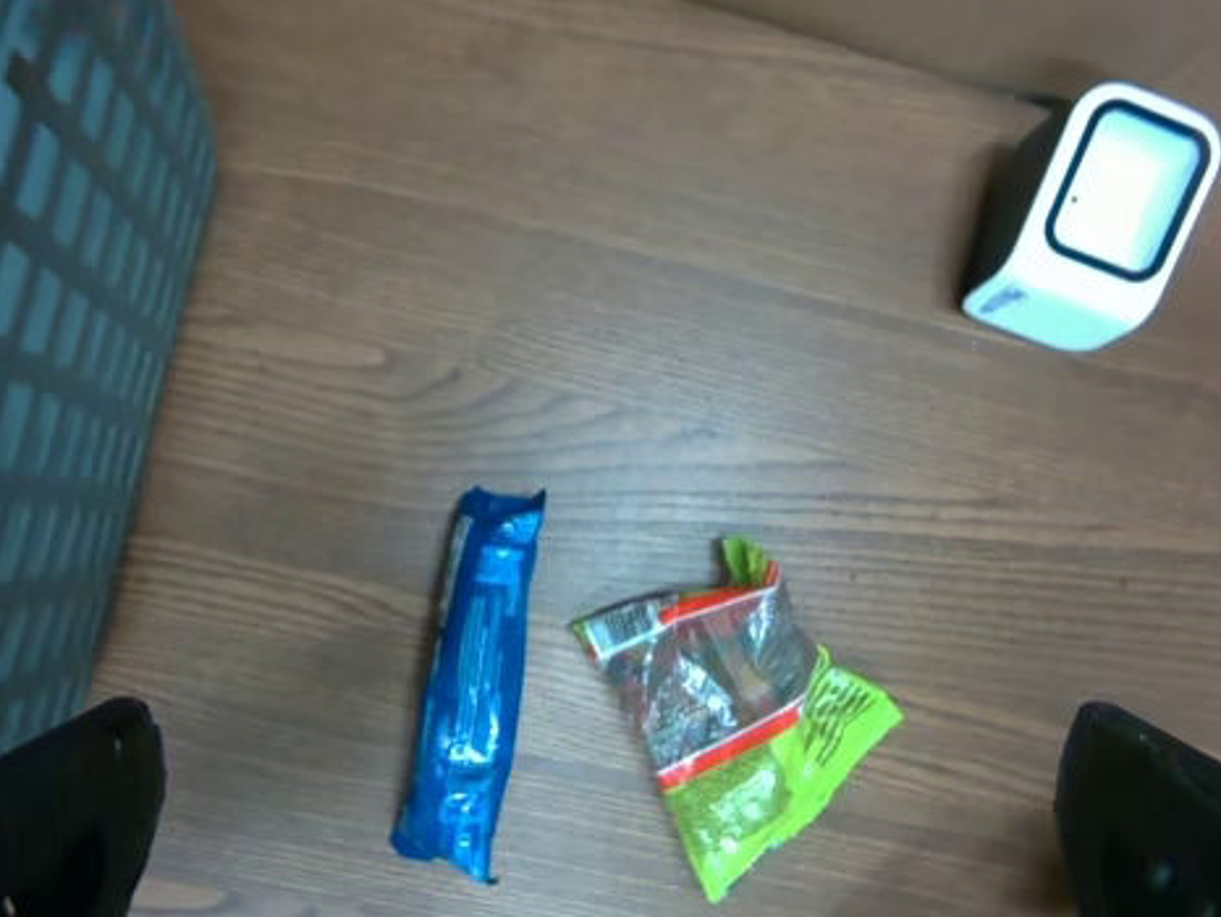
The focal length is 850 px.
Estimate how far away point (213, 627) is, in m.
0.432
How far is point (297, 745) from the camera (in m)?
0.432
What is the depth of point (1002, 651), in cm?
49.4
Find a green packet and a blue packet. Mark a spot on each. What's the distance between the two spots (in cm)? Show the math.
Green packet: pixel (761, 721), depth ~ 42.5 cm
Blue packet: pixel (470, 716), depth ~ 40.9 cm
Difference across the image ~ 14.3 cm
Depth difference = 42.5 - 40.9 = 1.6 cm
Total distance = sqrt(difference across the image**2 + depth difference**2) = sqrt(14.3**2 + 1.6**2) = 14.4 cm
